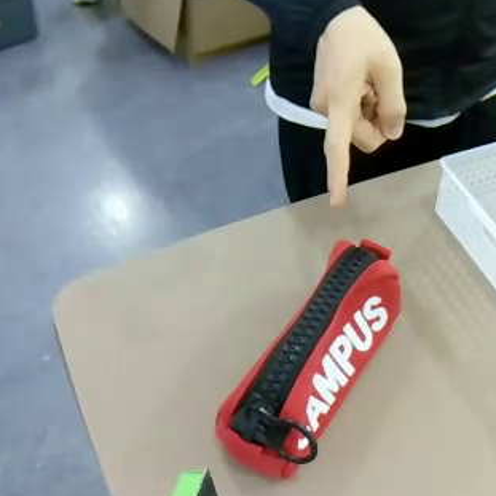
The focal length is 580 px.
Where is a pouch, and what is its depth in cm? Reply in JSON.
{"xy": [308, 361], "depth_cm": 42.8}
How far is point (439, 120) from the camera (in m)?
0.815
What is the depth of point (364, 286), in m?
0.477
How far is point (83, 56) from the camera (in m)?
2.201
